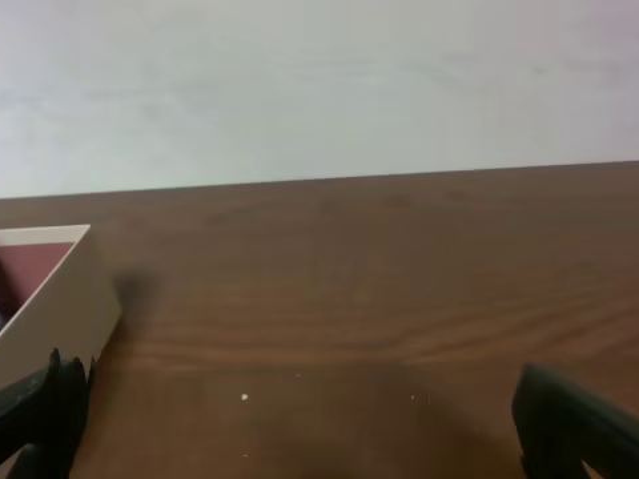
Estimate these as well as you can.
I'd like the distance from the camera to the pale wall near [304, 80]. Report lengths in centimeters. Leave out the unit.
54.6
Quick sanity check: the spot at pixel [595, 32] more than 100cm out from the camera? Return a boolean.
False
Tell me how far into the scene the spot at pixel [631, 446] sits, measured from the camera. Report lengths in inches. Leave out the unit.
2.5
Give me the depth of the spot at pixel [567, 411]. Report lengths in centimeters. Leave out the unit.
7.9
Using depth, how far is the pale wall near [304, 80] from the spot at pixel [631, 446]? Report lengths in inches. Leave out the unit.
21.2
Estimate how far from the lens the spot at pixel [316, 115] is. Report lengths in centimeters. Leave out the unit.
56.9
